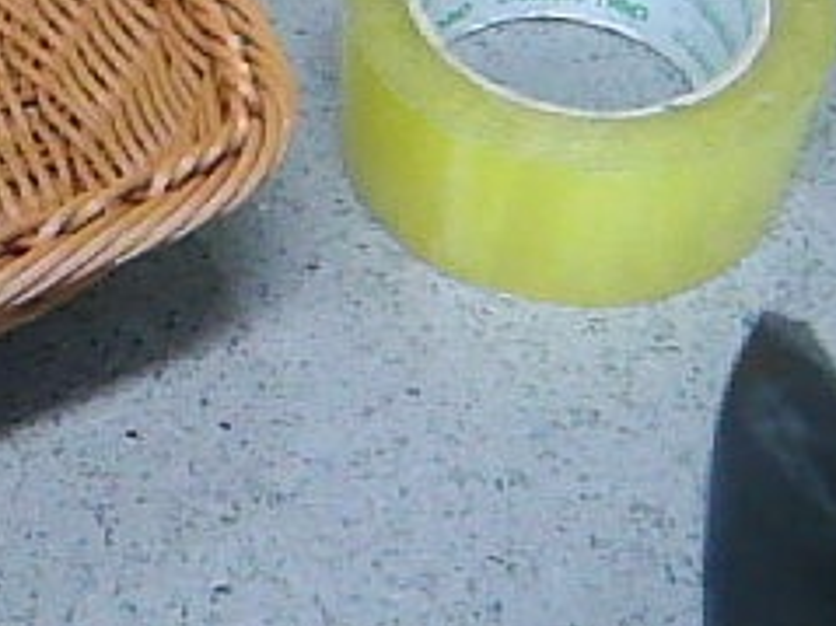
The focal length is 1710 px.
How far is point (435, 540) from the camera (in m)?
0.35
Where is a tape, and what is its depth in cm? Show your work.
Position in the image: (543, 201)
Edges: (344, 69), (827, 69)
Span in the image = 827 - 344 = 483 px
Real span ≈ 10.3 cm
Depth = focal length * real span / span in the image = 1710 * 10.3 / 483 = 36.5 cm
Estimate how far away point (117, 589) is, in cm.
34.0
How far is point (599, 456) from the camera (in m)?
0.36
